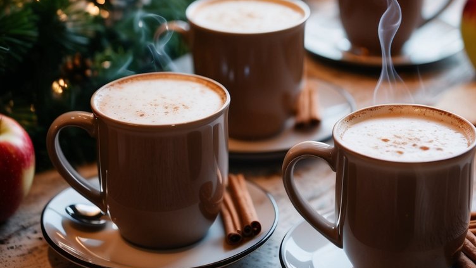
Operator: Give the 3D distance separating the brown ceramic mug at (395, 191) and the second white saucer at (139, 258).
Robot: 0.176 meters.
